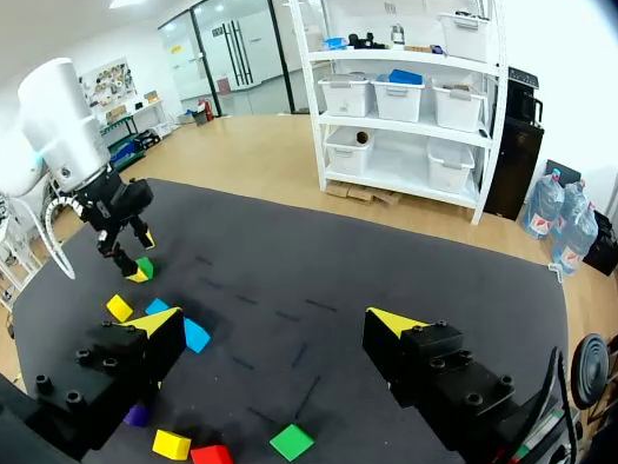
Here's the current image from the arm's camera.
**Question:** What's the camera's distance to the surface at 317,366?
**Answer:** 0.26m

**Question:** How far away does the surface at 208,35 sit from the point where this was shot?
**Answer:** 2.71m

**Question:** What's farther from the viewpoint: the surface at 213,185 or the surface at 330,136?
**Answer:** The surface at 213,185

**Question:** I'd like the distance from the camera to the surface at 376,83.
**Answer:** 1.15m

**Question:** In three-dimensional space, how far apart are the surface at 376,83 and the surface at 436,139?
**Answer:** 0.59m

